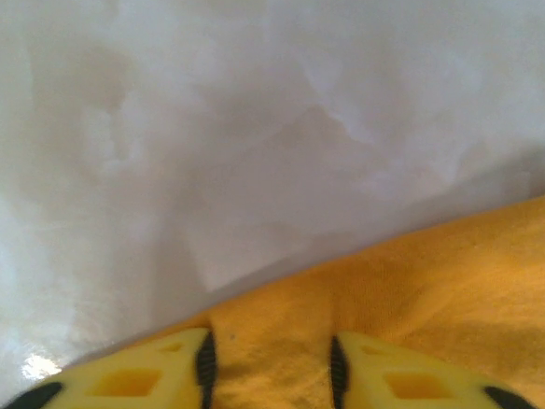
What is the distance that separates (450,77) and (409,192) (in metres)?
0.028

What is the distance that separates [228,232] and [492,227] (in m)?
0.065

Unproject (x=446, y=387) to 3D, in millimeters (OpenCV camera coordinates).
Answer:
(32, 34, 66)

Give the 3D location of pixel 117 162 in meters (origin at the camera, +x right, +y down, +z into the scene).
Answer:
(-0.035, -0.009, 0.082)

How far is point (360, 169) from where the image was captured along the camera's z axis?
0.287 feet

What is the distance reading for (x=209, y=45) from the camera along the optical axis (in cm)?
7.9

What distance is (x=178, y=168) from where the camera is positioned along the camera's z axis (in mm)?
84

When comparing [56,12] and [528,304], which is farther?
[528,304]

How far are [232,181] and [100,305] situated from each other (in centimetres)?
4.5

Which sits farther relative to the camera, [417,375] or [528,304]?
[528,304]

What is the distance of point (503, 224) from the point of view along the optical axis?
9.0 centimetres

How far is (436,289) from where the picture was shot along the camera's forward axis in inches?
3.66

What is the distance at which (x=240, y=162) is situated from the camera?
0.085m

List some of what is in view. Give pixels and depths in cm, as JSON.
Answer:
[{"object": "orange cloth", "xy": [444, 285], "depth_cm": 9.3}]

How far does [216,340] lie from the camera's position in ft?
0.296

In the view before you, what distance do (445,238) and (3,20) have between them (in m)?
0.110

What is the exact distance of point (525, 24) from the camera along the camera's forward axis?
0.085 metres
